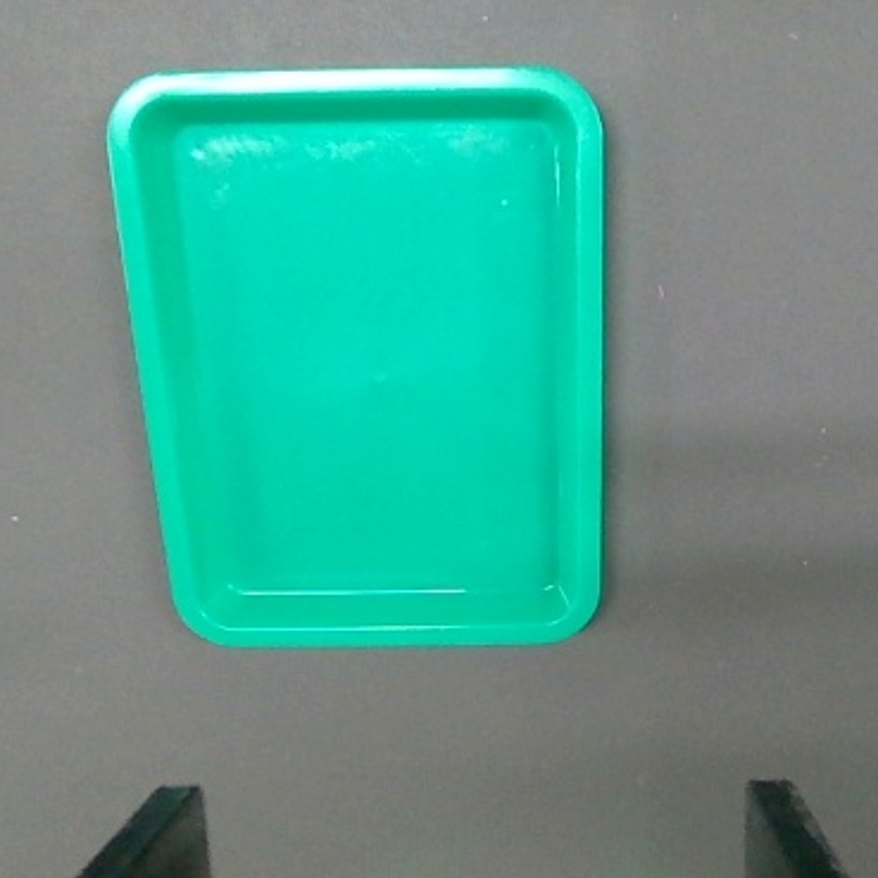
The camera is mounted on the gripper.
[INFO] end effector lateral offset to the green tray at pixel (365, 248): left by 9 cm
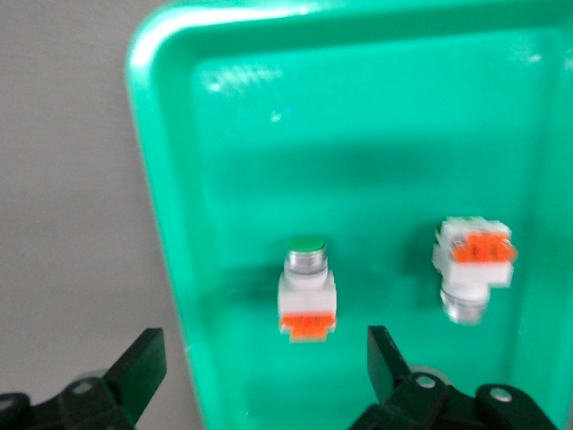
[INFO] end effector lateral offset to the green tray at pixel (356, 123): right by 5 cm
